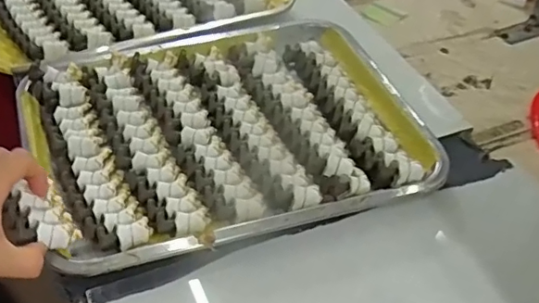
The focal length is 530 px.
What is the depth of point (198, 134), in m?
0.47
